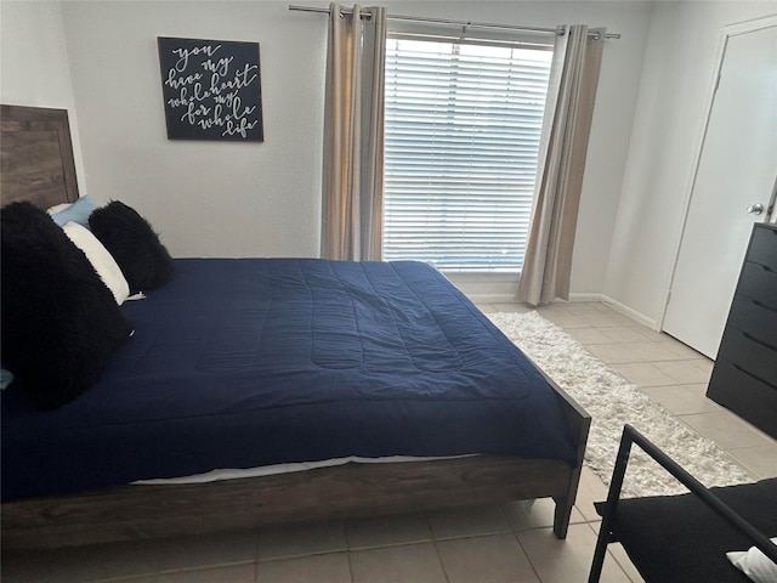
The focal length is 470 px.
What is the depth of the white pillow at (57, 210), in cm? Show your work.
Edge pixels: (49, 214), (71, 203)
Actual size ≈ 12.7 cm
Size in the image = √((71 - 49)² + (214 - 203)²) = 25 px
Depth = focal length × actual size / size in the image = 470 × 12.7 / 25 = 238.8 cm
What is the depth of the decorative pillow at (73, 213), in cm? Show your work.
Edge pixels: (54, 222), (97, 205)
Actual size ≈ 22.9 cm
Size in the image = √((97 - 54)² + (222 - 205)²) = 46 px
Depth = focal length × actual size / size in the image = 470 × 22.9 / 46 = 234.0 cm
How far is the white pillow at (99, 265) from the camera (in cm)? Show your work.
Edge pixels: (71, 221), (127, 297)
Actual size ≈ 41.4 cm
Size in the image = √((127 - 71)² + (297 - 221)²) = 94 px
Depth = focal length × actual size / size in the image = 470 × 41.4 / 94 = 207.0 cm
